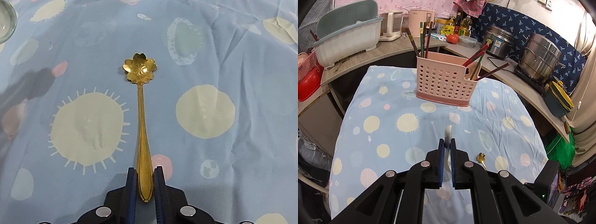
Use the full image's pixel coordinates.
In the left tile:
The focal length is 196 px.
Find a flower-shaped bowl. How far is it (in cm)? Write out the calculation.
Position in the image: (139, 69)
Edge pixels: (126, 74), (154, 62)
Size in pixels = sqrt((154 - 126)^2 + (74 - 62)^2) = 30 px
Real size: about 2.6 cm
Depth = focal length * real size / size in pixels = 196 * 2.6 / 30 = 17.0 cm
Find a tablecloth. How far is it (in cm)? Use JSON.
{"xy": [270, 103], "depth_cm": 14.0}
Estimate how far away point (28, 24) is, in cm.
23.4
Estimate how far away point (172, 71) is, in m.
0.163
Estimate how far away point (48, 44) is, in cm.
20.2
